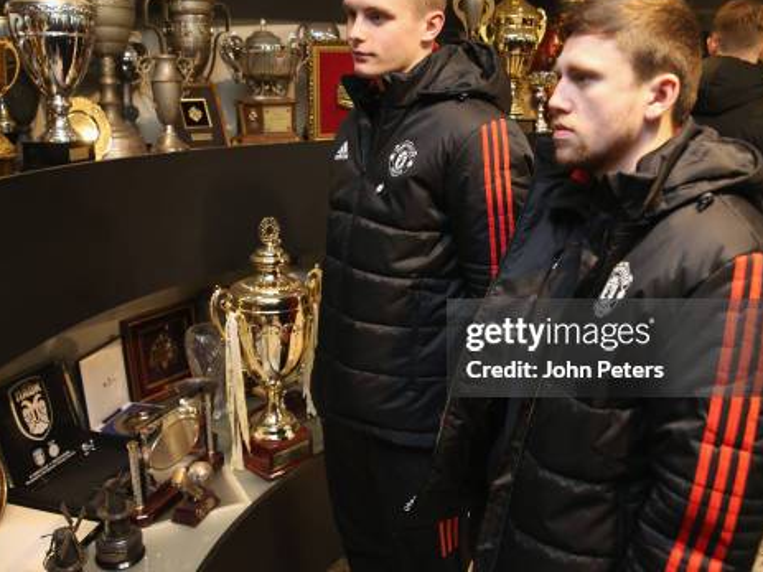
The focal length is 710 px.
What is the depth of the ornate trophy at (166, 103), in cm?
186.1
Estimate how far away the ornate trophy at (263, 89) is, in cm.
215.6
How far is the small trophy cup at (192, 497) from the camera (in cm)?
166.4
